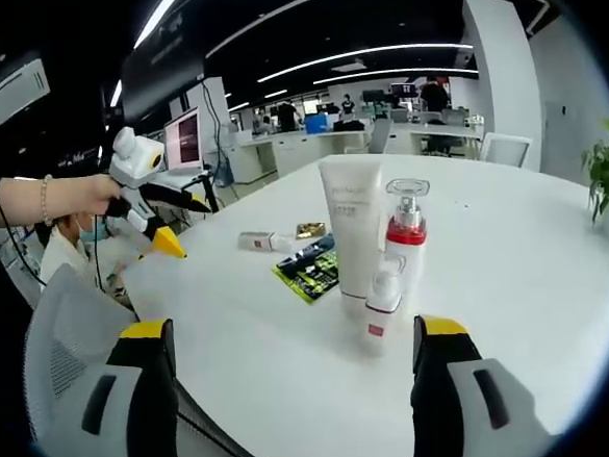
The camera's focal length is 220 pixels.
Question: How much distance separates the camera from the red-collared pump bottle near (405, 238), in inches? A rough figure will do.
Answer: 7 in

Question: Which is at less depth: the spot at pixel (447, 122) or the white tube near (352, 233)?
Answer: the white tube near (352, 233)

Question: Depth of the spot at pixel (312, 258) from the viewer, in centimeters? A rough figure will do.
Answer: 38 cm

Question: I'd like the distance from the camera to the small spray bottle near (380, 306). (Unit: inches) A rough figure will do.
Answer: 7 in

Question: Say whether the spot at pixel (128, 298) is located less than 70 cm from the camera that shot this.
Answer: yes

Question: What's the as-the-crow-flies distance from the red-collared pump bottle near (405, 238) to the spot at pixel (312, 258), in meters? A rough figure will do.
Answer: 0.22 m

